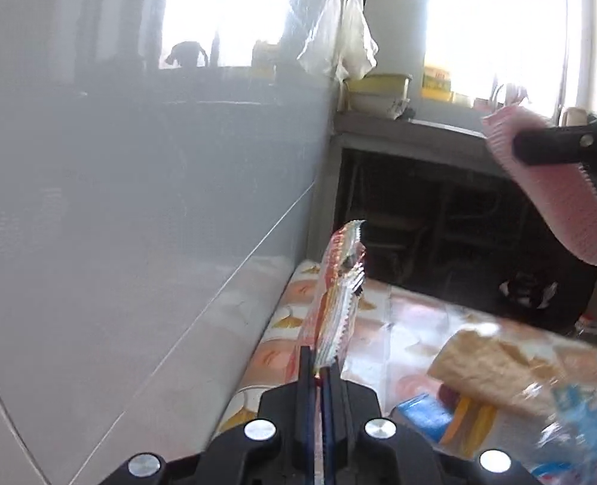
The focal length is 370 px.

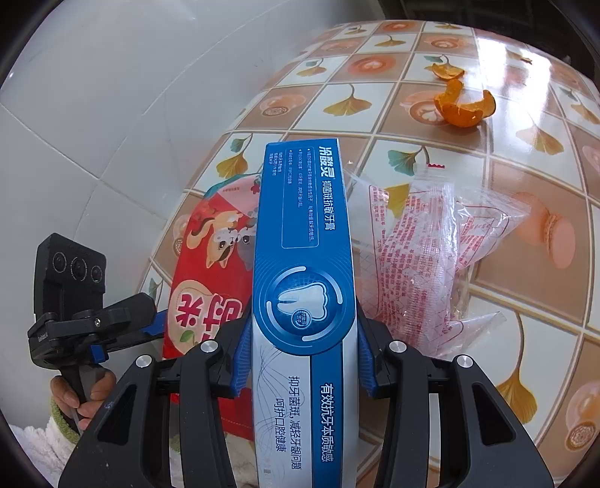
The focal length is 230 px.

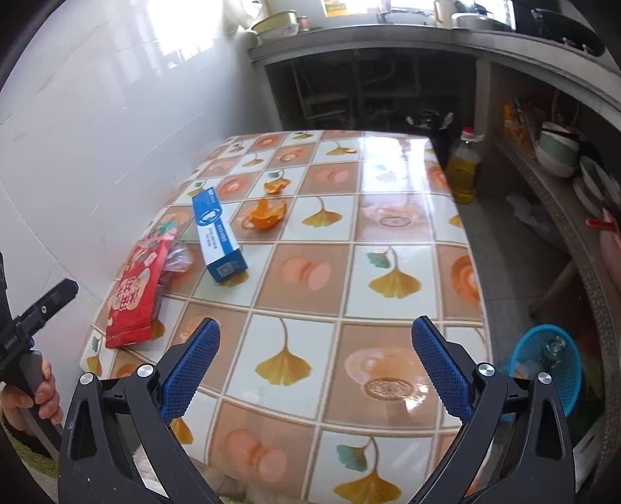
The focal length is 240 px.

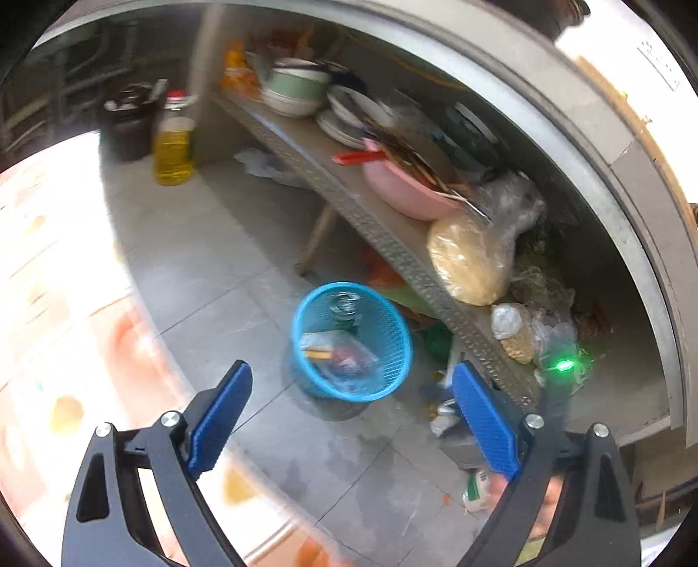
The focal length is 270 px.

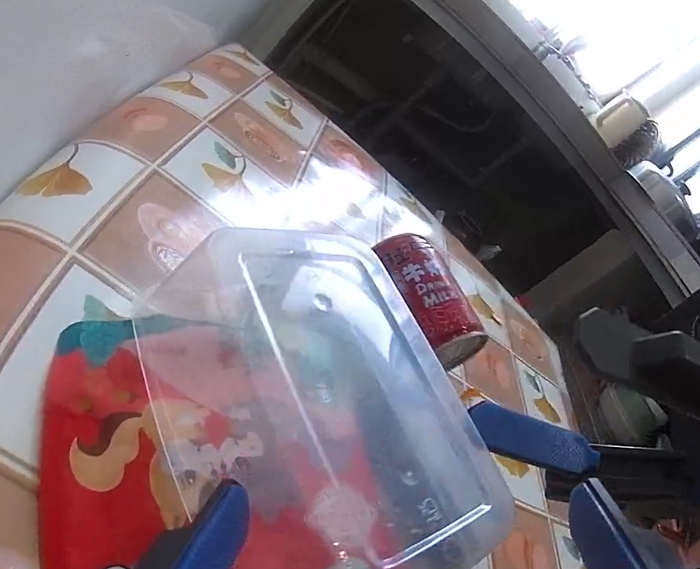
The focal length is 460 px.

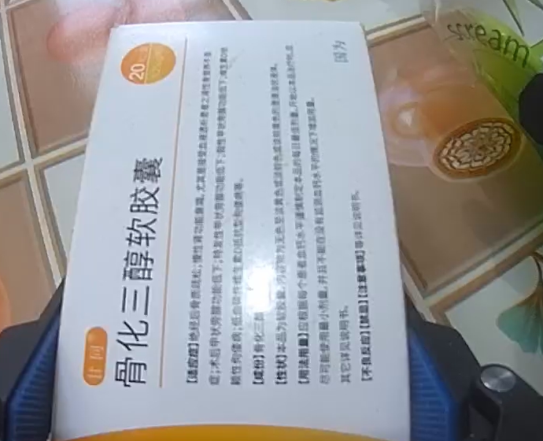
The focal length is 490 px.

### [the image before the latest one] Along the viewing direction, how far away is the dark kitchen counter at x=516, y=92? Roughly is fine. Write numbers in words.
one thousand twenty-five millimetres

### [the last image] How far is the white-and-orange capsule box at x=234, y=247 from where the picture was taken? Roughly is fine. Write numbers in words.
ninety-one millimetres

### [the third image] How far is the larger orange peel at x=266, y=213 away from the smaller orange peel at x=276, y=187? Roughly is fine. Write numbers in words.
ninety-three millimetres

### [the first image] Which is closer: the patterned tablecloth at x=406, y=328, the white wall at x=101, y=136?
the white wall

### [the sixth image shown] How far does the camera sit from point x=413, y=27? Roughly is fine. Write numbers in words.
one hundred eighty-one millimetres

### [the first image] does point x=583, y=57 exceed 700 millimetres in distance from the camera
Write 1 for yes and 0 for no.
1

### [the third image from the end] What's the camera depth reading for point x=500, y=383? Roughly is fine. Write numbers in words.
four hundred seventy-three millimetres

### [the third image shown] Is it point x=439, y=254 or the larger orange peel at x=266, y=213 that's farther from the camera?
the larger orange peel at x=266, y=213

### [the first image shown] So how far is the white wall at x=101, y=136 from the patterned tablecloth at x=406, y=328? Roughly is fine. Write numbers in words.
four hundred ninety-eight millimetres

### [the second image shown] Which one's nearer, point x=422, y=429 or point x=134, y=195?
point x=422, y=429

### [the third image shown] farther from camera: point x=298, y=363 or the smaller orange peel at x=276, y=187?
the smaller orange peel at x=276, y=187

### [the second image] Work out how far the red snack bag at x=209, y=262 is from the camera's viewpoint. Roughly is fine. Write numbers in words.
one hundred fifty millimetres

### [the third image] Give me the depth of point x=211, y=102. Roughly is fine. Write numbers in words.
six hundred twenty-four millimetres

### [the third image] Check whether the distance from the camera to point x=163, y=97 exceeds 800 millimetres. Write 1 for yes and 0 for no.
0

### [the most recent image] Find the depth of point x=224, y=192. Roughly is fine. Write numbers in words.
ninety-six millimetres

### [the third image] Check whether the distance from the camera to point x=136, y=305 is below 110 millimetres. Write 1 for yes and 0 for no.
0

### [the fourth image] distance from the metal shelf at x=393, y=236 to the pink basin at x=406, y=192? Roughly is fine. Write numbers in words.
eighty-seven millimetres

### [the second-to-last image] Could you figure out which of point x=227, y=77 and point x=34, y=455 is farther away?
point x=227, y=77

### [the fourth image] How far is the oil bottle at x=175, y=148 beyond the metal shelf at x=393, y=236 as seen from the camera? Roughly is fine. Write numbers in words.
one hundred seventy millimetres

